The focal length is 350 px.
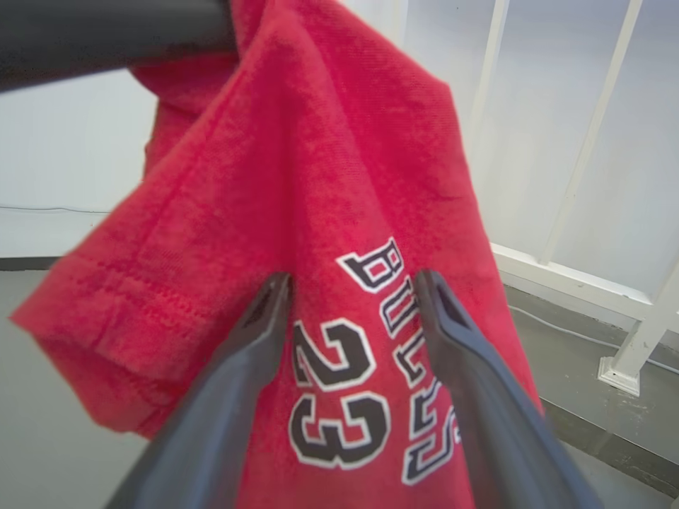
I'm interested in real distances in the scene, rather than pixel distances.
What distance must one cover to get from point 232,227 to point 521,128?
3.032 ft

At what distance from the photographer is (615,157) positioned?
0.737m

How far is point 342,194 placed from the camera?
0.095 metres

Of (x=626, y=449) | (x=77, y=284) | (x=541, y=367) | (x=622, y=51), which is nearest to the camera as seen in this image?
(x=77, y=284)

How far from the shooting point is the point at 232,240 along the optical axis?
0.323 feet

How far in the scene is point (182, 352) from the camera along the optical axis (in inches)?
3.80

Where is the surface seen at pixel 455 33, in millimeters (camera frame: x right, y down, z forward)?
(288, -547, 838)

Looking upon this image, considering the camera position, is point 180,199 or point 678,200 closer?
point 180,199

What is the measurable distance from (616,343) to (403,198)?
2.992 feet

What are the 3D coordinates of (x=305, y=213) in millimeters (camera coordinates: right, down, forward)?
(-9, -11, 96)

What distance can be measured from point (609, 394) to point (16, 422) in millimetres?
1082

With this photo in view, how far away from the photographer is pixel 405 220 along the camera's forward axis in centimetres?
10.9

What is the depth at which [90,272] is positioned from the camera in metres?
0.083

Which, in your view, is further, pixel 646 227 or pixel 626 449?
pixel 646 227

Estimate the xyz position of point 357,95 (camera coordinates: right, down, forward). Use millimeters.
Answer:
(5, -46, 99)

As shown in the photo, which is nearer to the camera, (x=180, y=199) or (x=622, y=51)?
(x=180, y=199)

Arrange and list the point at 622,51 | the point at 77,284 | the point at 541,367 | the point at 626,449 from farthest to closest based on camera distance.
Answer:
the point at 541,367
the point at 626,449
the point at 622,51
the point at 77,284

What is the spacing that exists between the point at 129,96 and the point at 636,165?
118.2cm

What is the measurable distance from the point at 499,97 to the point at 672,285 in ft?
1.782

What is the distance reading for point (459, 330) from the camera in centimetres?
8.4

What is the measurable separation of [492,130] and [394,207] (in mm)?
901

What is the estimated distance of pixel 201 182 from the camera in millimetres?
89

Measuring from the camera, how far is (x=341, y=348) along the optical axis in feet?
0.316
